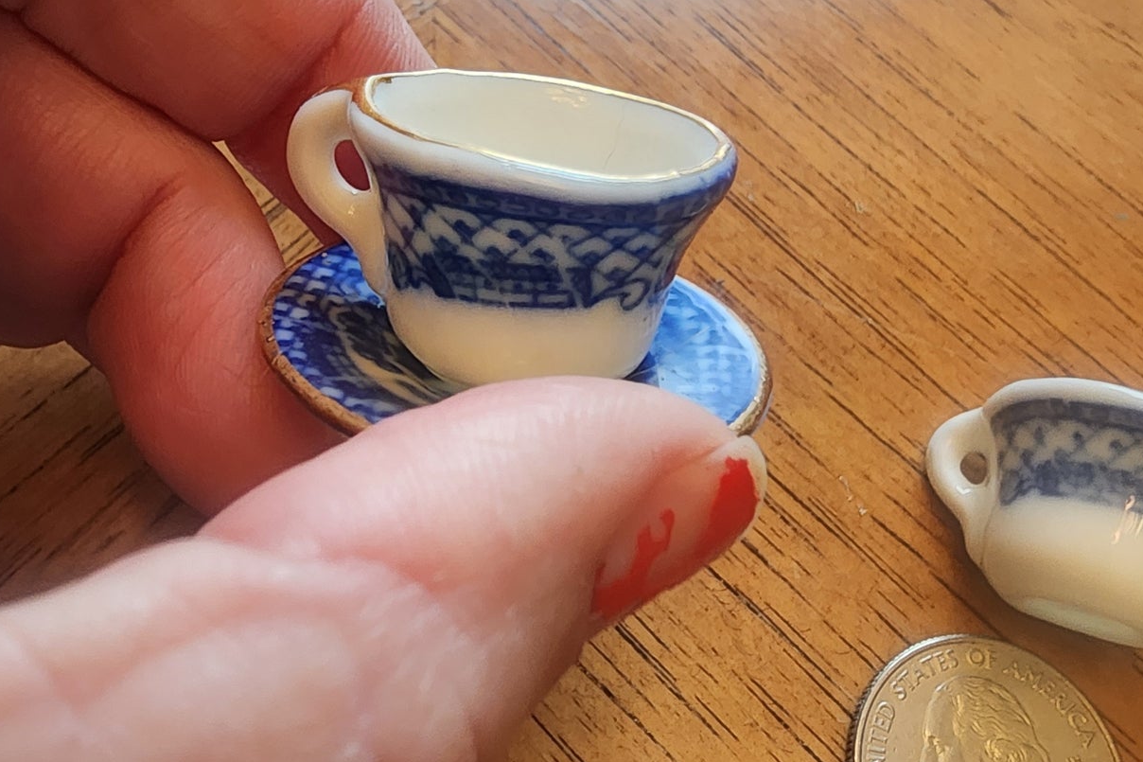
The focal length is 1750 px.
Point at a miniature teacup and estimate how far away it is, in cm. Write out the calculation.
Position in the image: (514, 212)
Edges: (290, 168), (685, 245)
Span in pixels = sqrt((685 - 290)^2 + (245 - 168)^2) = 402 px
Physical span ≈ 2.7 cm
Distance = focal length * physical span / span in pixels = 1750 * 2.7 / 402 = 11.8 cm
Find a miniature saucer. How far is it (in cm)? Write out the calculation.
Position in the image: (389, 378)
Edges: (262, 338), (768, 367)
Span in pixels = sqrt((768 - 262)^2 + (367 - 338)^2) = 507 px
Physical span ≈ 3.6 cm
Distance = focal length * physical span / span in pixels = 1750 * 3.6 / 507 = 12.4 cm
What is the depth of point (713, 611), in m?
0.135
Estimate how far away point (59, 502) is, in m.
0.132
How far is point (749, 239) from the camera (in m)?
0.155
